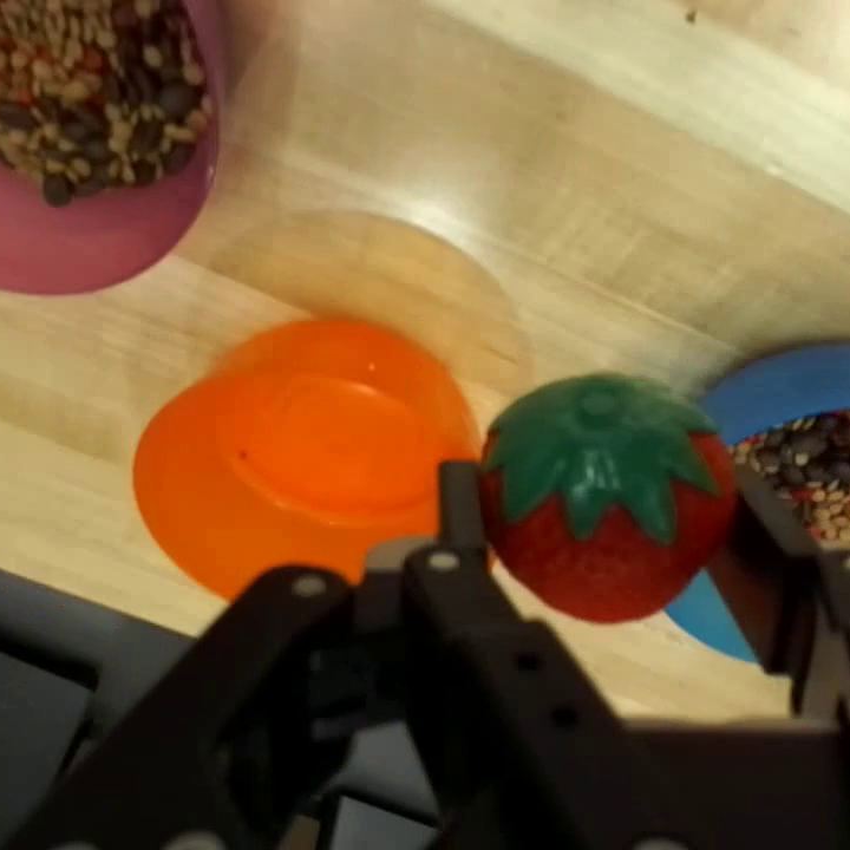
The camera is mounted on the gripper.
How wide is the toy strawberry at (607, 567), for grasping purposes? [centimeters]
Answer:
4.3
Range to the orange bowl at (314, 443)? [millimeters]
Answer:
321
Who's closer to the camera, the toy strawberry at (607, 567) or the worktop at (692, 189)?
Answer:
toy strawberry
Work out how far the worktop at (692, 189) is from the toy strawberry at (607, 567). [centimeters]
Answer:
14.8
